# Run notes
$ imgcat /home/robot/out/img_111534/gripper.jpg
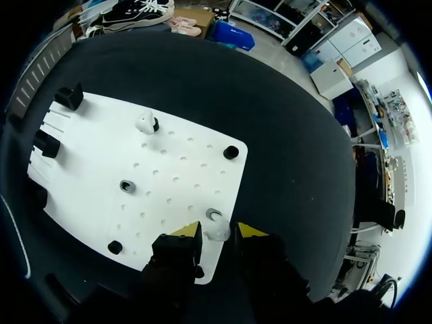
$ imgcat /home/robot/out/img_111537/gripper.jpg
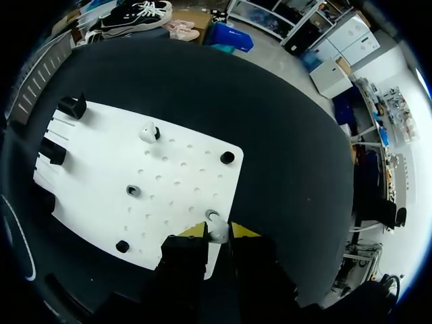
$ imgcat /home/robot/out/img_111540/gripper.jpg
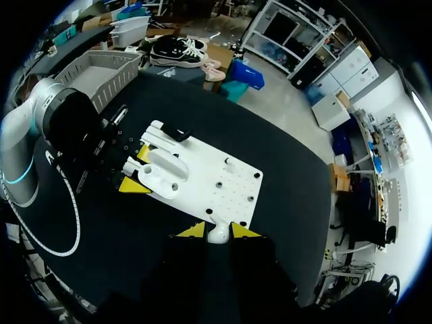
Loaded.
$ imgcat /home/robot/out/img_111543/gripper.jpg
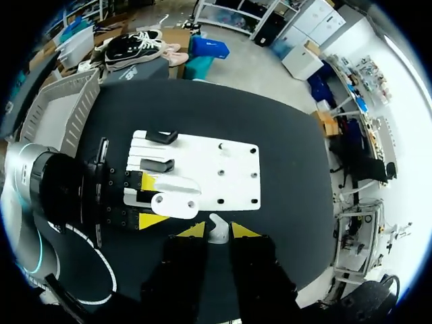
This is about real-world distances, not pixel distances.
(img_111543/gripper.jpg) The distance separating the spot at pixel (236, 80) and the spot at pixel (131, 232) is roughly 172.4 centimeters.
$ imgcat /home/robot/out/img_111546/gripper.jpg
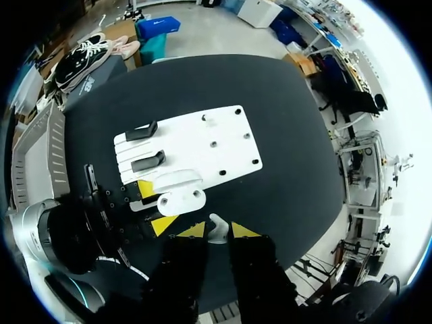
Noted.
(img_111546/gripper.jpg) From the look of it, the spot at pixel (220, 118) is 29.8 centimeters from the camera.
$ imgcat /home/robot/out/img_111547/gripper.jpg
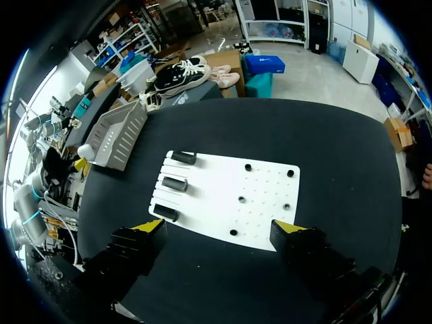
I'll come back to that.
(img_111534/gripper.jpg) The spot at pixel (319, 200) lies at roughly 19.0 centimeters from the camera.
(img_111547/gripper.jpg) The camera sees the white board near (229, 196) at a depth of 25.7 centimeters.
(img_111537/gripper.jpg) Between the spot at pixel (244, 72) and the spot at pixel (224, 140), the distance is 14.1 centimeters.
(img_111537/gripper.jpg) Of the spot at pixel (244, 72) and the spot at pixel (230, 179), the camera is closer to the spot at pixel (230, 179).
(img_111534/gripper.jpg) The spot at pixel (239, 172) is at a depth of 14.3 centimeters.
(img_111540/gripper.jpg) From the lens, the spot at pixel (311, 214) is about 37.9 centimeters away.
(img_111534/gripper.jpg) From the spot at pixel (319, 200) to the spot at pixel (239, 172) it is 16.1 centimeters.
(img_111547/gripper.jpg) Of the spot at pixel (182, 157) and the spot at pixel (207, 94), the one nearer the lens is the spot at pixel (182, 157).
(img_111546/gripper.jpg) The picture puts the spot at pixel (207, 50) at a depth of 113.3 centimeters.
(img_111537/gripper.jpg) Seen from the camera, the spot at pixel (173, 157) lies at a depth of 13.8 centimeters.
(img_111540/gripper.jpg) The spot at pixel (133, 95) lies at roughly 31.1 centimeters from the camera.
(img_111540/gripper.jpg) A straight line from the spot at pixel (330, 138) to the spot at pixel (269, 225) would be 280.1 centimeters long.
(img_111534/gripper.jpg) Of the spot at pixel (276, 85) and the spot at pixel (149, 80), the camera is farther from the spot at pixel (276, 85).
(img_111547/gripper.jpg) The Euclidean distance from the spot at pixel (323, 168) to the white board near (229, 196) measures 19.8 centimeters.
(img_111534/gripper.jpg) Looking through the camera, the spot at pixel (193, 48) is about 16.5 centimeters away.
